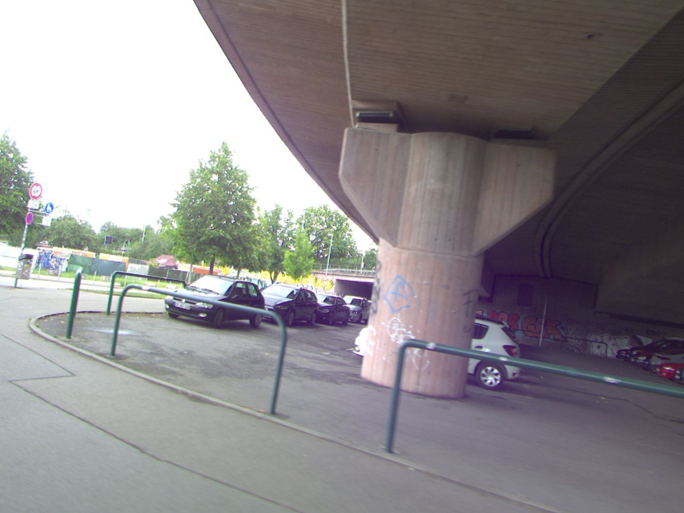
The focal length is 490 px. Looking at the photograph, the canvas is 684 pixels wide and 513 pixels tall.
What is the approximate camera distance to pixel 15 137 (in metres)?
36.8

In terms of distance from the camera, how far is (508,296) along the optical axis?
4225 centimetres

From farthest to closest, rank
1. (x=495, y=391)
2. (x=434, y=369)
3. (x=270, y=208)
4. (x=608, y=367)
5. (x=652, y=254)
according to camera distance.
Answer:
(x=270, y=208)
(x=608, y=367)
(x=652, y=254)
(x=495, y=391)
(x=434, y=369)

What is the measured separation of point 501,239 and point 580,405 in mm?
5017

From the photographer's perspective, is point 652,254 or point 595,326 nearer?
point 652,254

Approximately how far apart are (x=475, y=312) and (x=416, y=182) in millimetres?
2502

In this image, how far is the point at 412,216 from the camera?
8824 mm

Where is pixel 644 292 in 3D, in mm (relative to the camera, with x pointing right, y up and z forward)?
(15547, -1815, 25983)

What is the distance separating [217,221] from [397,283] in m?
20.5

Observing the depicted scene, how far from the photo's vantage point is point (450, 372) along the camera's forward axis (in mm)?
8542

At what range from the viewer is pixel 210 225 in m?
27.6

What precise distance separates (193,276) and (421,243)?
5862 centimetres

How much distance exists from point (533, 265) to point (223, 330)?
29.7 metres

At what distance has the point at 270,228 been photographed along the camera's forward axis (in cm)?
6951

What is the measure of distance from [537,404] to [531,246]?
2141cm

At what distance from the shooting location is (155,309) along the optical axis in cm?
1492

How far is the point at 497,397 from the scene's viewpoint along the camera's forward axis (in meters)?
10.3

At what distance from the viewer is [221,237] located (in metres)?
27.3

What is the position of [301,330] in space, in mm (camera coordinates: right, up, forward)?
(-1472, -2558, 17335)

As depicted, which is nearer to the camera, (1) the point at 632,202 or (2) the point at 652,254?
(1) the point at 632,202

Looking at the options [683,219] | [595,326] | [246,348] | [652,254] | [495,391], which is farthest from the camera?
[595,326]

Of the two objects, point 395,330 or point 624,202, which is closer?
point 395,330

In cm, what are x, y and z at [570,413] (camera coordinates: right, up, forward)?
(438, -292, 951)
